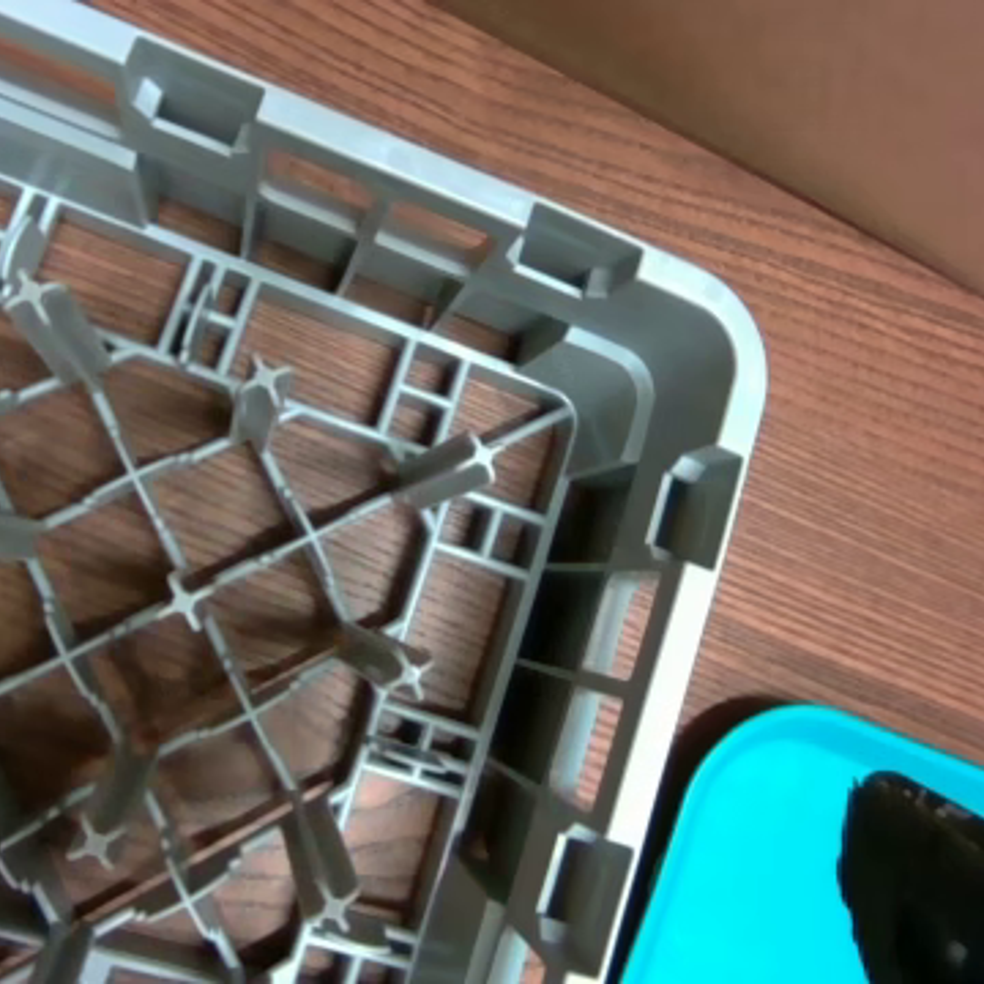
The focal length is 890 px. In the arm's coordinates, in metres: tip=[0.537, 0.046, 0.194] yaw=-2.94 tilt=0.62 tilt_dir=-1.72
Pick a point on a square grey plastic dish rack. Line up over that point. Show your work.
Square grey plastic dish rack: at (107, 140)
Where the gripper would land: (276, 671)
Gap right in the image ~ -0.052 m
Gap up in the image ~ 0.137 m
Image right, in the arm's axes = (cos(yaw), sin(yaw)) = (cos(-2.94), sin(-2.94)) = (-0.980, -0.200)
Image up, in the arm's axes = (-sin(yaw), cos(yaw)) = (0.200, -0.980)
Move = gap right * image right + gap up * image up = -0.052 * (-0.980, -0.200) + 0.137 * (0.200, -0.980) = (0.078, -0.124) m
Target = tip + move = (0.537, 0.046) + (0.078, -0.124) = (0.615, -0.078) m
Length of the move = sqrt(0.078**2 + (-0.124)**2) = 0.146 m
Lined up before moving (within 0.02 m)? 0.146 >= 0.02, so no
